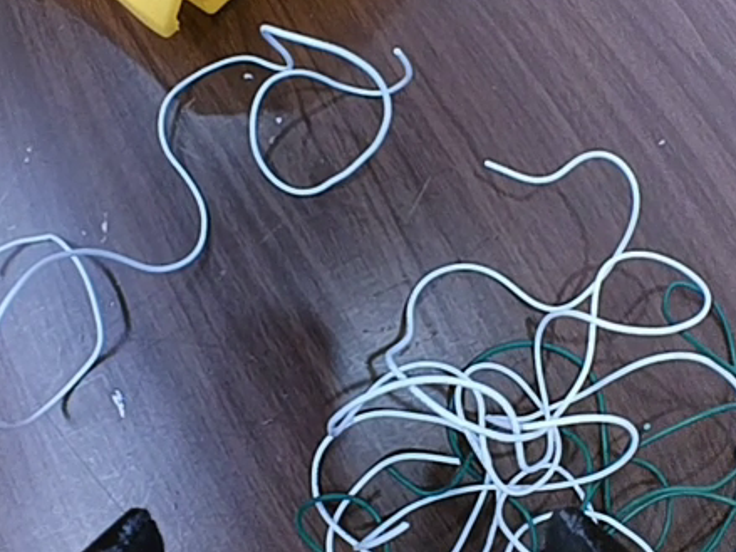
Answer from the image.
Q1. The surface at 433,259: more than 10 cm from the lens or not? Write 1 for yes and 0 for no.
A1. 1

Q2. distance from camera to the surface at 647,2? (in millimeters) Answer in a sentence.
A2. The z-distance from the camera to the surface at 647,2 is 213 mm.

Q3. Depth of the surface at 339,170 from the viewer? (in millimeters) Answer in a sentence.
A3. The range from the camera to the surface at 339,170 is 192 mm.

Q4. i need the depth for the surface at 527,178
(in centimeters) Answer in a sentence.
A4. In this image, the depth of the surface at 527,178 is roughly 19.1 cm.

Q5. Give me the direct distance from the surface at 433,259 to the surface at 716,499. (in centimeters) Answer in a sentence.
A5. distance from the surface at 433,259 to the surface at 716,499 is roughly 14.4 cm

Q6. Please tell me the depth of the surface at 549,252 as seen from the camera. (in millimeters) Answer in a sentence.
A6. The surface at 549,252 appears at a camera distance of 191 mm.

